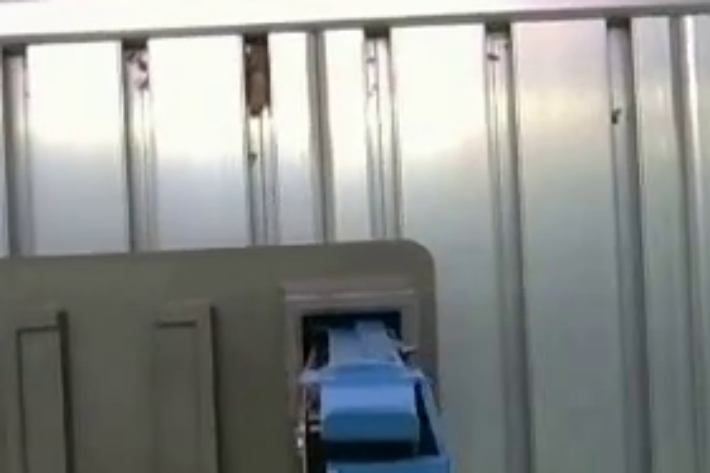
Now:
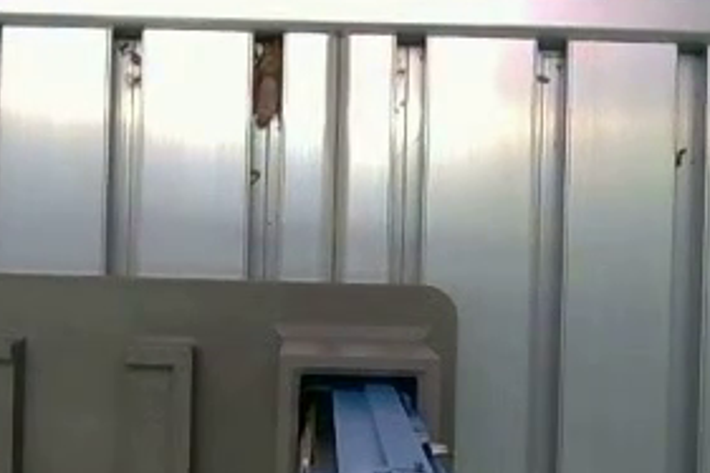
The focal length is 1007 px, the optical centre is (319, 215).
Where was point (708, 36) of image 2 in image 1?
[630, 10]
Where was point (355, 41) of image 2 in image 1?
[329, 37]
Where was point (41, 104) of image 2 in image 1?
[65, 111]
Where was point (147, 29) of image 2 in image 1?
[151, 39]
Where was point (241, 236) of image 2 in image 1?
[244, 210]
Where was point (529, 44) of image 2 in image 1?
[478, 28]
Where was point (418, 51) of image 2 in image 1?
[384, 41]
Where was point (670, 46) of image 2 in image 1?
[599, 21]
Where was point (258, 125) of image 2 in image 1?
[252, 114]
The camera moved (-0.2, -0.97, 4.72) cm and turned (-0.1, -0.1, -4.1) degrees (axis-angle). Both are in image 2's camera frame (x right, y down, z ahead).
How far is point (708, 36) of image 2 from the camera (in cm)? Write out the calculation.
Same point in image 1: (630, 10)
Lens distortion: small
With the camera's turn undone = (630, 10) rotated by (0.1, 0.1, 4.1) degrees = (646, 31)
Disparity in x = 646 - 708 = -62 px
Pixels from centre = 646 - 319 = 327 px
Depth = (focal length * move right - pixels from centre * move ahead) / disparity = (1007 * (-0.2) - 327 * 4.72) / (-62) = (-201.4 - 1543.44) / (-62) = -1744.84 / (-62) = 28.1 cm
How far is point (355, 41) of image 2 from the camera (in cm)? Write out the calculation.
Same point in image 1: (329, 37)
Lens distortion: small
With the camera's turn undone = (329, 37) rotated by (0.1, 0.1, 4.1) degrees = (344, 36)
Disparity in x = 344 - 355 = -11 px
Pixels from centre = 344 - 319 = 25 px
Depth = (focal length * move right - pixels from centre * move ahead) / disparity = (1007 * (-0.2) - 25 * 4.72) / (-11) = (-201.4 - 118) / (-11) = -319.4 / (-11) = 29.0 cm
